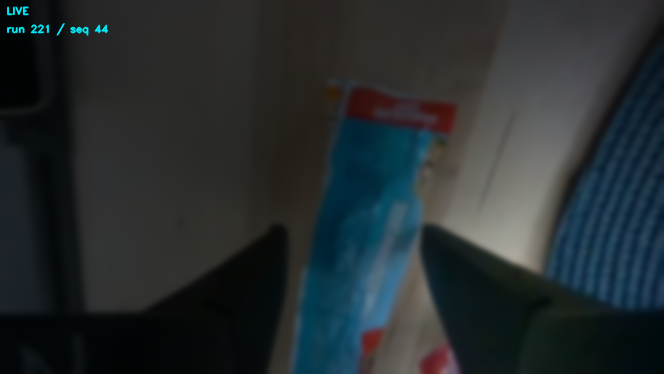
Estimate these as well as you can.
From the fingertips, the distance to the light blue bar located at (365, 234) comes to 0.4 inches.
